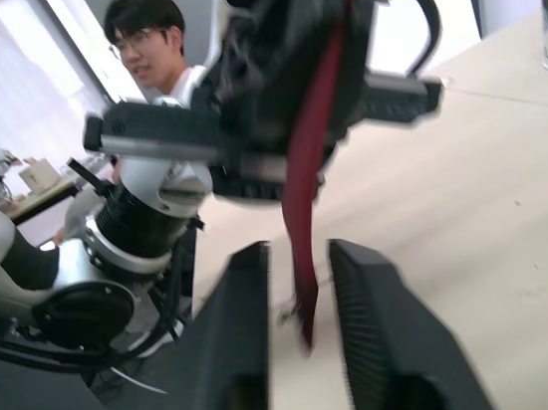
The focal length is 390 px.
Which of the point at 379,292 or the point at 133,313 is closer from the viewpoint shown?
the point at 379,292

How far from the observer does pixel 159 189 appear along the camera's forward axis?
0.803ft

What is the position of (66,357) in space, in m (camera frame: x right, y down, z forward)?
(-0.147, 0.108, 0.271)

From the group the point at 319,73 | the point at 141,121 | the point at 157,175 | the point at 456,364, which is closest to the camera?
the point at 456,364

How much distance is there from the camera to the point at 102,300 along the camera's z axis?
0.27 metres

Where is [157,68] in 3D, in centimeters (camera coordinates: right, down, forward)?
(-28.4, -33.4, 95.7)

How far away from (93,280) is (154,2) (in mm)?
881

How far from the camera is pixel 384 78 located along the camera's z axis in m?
0.14

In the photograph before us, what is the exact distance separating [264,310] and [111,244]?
0.746ft

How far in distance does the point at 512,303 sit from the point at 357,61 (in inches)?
8.02

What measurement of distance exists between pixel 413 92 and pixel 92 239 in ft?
0.73

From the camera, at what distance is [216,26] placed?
0.16 meters

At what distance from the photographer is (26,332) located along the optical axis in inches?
10.41

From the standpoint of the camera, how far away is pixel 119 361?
300mm

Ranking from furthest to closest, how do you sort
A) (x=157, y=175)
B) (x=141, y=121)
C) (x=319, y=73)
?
(x=157, y=175) → (x=141, y=121) → (x=319, y=73)

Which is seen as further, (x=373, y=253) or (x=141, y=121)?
(x=141, y=121)

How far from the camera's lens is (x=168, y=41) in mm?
957

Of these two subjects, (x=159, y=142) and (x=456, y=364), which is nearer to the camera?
(x=456, y=364)

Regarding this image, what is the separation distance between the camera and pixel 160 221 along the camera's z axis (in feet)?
0.86

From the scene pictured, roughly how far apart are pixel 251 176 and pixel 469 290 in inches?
7.26

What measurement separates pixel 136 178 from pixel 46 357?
0.465ft

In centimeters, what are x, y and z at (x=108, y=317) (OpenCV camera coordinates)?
(-11.9, 8.1, 27.8)

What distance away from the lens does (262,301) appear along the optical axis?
0.07m
